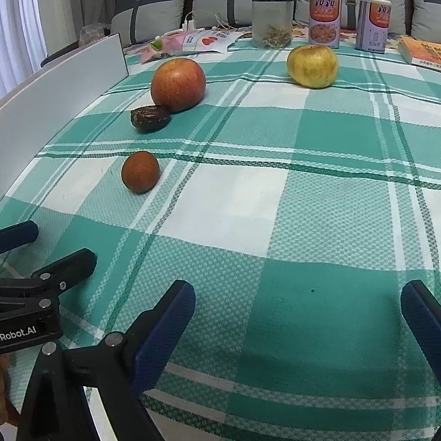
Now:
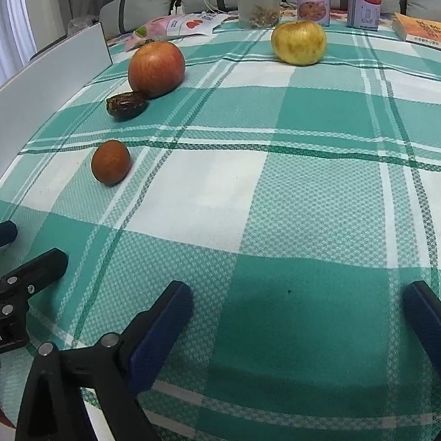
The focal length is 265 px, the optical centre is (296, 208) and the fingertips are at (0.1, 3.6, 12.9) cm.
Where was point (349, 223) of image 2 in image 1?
[362, 234]
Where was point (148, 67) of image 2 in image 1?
[173, 83]
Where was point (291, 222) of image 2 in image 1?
[312, 232]
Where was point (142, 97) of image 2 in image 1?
[165, 111]
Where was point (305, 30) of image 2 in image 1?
[319, 55]
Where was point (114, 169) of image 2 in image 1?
[145, 178]
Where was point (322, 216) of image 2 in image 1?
[339, 228]
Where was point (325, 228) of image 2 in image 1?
[342, 238]
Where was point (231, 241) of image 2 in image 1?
[259, 247]
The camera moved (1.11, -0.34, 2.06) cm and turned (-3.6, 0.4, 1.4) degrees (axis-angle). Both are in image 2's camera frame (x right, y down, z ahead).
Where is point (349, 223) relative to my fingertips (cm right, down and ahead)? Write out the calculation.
Match in image 1: (362, 234)
Lens distortion: small
Without the rotation = (362, 234) rotated by (3.6, -0.4, -1.4) degrees = (360, 216)
Shift in x = 360 - 349 = 11 px
Pixels from centre = 360 - 296 = 64 px
Depth = (focal length * move right - pixels from centre * move ahead) / shift = (265 * 1.11 - 64 * 2.06) / 11 = (294.15 - 131.84) / 11 = 162.31 / 11 = 14.8 cm
Right of the camera = (x - centre x) * depth / focal length = (349 - 296) * 14.8 / 265 = 3.0 cm
Down from the camera = (y - centre y) * depth / focal length = (223 - 208) * 14.8 / 265 = 0.8 cm
Offset = (right, down, depth) - fingertips = (3.0, 0.8, 14.8) - (0.1, 3.6, 12.9) = (2.9, -2.8, 1.9) cm
Would closing now pinch that exact spot? no
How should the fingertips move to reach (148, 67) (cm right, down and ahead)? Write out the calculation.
Match in image 1: (173, 83)
Lens distortion: too large to triangulate
Depth by eye ~ 21.0 cm
Right of the camera ~ -15.0 cm
Down from the camera ~ -14.4 cm
Offset = (right, down, depth) - fingertips = (-15.0, -14.4, 21.0) - (0.1, 3.6, 12.9) = (-15.1, -18.0, 8.1) cm
Would closing now pinch that exact spot? no
